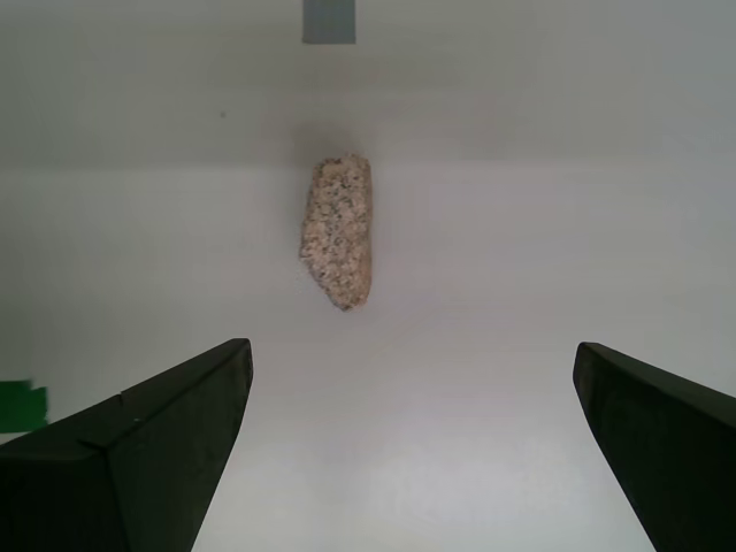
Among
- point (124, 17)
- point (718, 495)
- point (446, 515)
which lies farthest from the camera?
point (446, 515)

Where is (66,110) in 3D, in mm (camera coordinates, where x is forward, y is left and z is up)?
(208, 146, 80)

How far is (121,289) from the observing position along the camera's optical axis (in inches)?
8.54

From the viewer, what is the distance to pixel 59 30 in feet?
0.672

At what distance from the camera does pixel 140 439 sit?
0.212 ft

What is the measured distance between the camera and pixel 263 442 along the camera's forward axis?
0.750 feet

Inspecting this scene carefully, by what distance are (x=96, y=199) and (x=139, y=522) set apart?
0.632 ft

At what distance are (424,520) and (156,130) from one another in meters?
0.240

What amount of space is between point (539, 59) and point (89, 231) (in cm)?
23.5

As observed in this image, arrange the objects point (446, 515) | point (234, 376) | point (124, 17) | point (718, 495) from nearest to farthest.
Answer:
point (718, 495)
point (234, 376)
point (124, 17)
point (446, 515)

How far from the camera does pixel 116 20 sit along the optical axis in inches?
8.11

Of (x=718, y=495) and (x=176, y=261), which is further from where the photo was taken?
(x=176, y=261)

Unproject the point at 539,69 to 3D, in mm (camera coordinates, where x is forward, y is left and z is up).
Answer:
(219, -80, 104)

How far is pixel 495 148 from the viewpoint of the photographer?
221mm

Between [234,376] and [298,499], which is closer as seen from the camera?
[234,376]

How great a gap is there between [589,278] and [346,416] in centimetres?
14.4

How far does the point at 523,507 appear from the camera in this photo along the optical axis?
240mm

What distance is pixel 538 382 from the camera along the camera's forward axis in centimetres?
23.4

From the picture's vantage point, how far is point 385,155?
0.718 ft

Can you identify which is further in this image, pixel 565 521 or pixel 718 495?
pixel 565 521

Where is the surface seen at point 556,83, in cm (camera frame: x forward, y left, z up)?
(22.0, -8.9, 9.8)

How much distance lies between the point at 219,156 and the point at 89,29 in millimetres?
82

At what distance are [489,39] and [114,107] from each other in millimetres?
183
